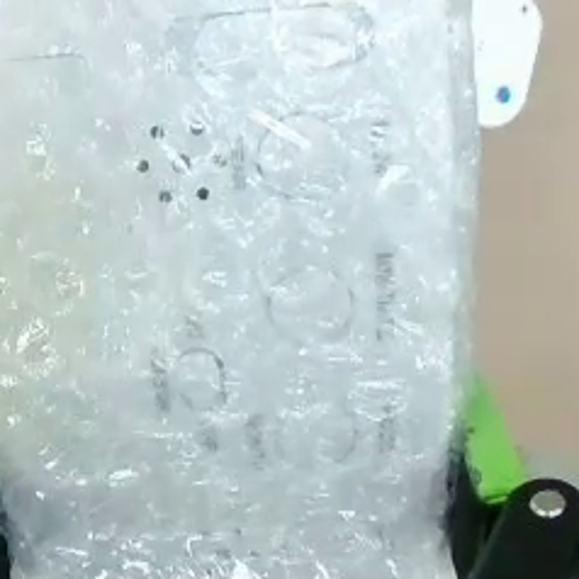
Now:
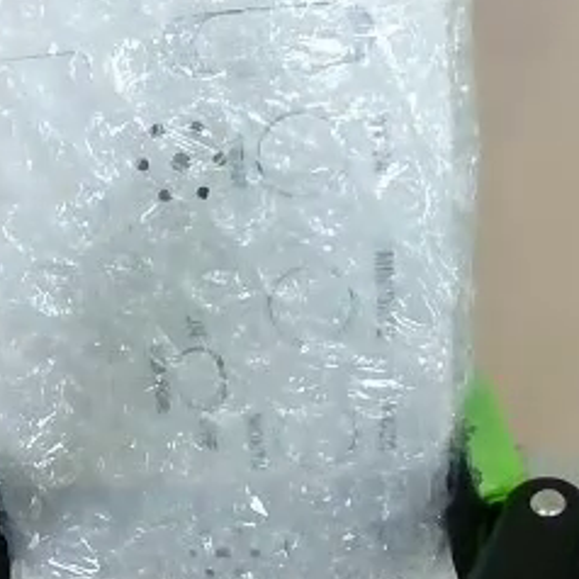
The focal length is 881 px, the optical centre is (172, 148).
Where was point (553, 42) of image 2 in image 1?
[567, 115]
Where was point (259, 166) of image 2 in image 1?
moved
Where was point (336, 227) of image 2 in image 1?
moved
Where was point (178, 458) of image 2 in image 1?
moved
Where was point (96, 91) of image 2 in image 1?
moved
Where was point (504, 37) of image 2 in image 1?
[531, 123]
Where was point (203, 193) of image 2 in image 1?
moved
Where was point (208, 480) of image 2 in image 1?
moved
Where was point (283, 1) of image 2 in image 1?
moved
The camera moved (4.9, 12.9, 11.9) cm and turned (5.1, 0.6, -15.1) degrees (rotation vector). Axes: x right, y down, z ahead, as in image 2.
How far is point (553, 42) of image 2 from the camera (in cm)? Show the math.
Match in image 1: (567, 115)
Lens distortion: too large to triangulate
Depth ≈ 35.8 cm
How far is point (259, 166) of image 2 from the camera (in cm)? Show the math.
Match in image 1: it moved, so can't triangulate
Depth ≈ 10.4 cm
